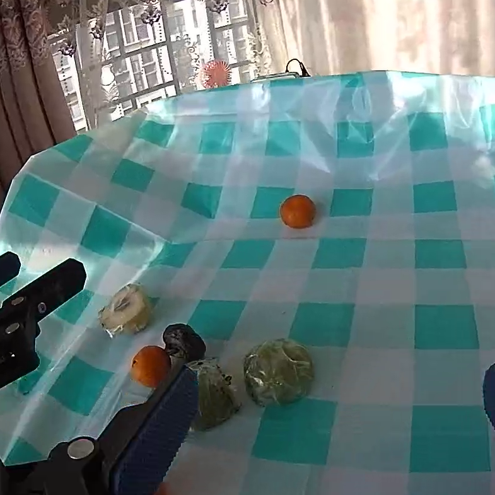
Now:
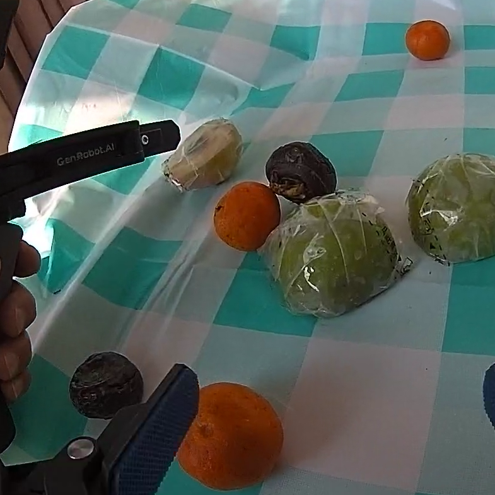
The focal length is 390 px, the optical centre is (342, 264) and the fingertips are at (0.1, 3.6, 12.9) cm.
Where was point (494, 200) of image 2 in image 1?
[284, 373]
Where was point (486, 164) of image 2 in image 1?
[284, 349]
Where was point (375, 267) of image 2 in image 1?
[215, 410]
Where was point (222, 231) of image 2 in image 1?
[136, 376]
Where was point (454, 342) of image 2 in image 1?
[257, 452]
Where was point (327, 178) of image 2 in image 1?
[198, 348]
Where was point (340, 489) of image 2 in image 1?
out of view
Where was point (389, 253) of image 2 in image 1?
[225, 401]
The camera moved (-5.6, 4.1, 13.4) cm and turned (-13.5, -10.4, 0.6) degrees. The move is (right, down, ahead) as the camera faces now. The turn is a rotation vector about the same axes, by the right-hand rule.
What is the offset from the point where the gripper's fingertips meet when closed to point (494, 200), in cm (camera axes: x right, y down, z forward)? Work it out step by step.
Match in image 1: (284, 373)
Lens distortion: too large to triangulate
Depth by eye ~ 15.8 cm
Right of the camera ~ 6.6 cm
Down from the camera ~ -2.8 cm
Offset = (right, down, depth) - fingertips = (6.6, -2.8, 15.8) - (0.1, 3.6, 12.9) = (6.5, -6.4, 2.9) cm
If I closed now, would that point be between the fingertips? no
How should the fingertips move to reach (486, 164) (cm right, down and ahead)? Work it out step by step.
Match in image 1: (284, 349)
Lens distortion: too large to triangulate
Depth by eye ~ 16.7 cm
Right of the camera ~ 6.6 cm
Down from the camera ~ -4.6 cm
Offset = (right, down, depth) - fingertips = (6.6, -4.6, 16.7) - (0.1, 3.6, 12.9) = (6.5, -8.2, 3.8) cm
If I closed now, would that point be between the fingertips? no
